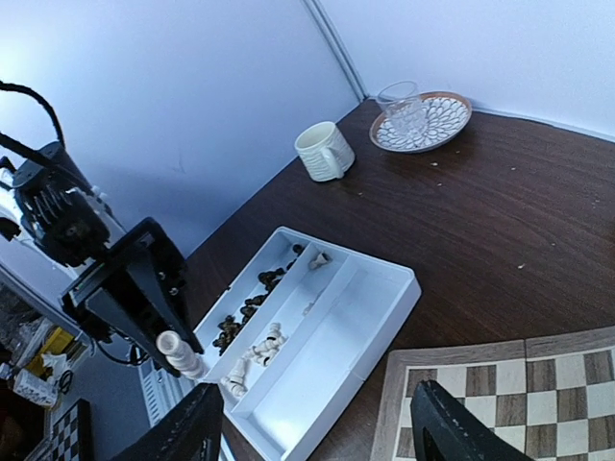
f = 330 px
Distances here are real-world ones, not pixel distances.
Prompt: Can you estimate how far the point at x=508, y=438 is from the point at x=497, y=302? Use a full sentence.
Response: A straight line from the point at x=497, y=302 to the point at x=508, y=438 would be 6.2 inches long.

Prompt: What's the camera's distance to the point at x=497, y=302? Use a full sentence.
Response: From where the picture was taken, the point at x=497, y=302 is about 12.6 inches away.

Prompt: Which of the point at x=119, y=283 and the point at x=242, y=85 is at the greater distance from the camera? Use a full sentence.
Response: Between the point at x=119, y=283 and the point at x=242, y=85, the greater distance from the camera belongs to the point at x=242, y=85.

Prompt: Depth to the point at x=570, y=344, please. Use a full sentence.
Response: The point at x=570, y=344 sits 8.8 inches from the camera.

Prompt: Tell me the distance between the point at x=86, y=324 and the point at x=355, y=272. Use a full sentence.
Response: From the point at x=86, y=324 to the point at x=355, y=272 it is 13.4 inches.

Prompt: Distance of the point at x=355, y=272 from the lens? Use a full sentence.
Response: The point at x=355, y=272 sits 17.7 inches from the camera.

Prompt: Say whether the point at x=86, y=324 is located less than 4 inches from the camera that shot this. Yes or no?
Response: no

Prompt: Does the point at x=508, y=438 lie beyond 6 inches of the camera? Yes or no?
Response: yes

